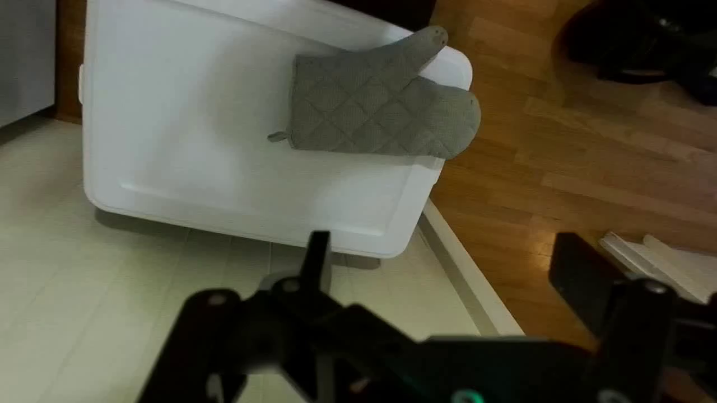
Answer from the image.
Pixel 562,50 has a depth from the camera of 54.8 inches.
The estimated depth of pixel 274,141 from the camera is 26.9 inches.
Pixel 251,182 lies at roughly 27.9 inches from the camera.
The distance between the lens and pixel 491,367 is 3.4 inches.
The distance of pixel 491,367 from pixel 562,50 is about 61.4 inches.
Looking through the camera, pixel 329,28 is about 24.2 inches away.
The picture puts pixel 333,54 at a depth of 25.0 inches.
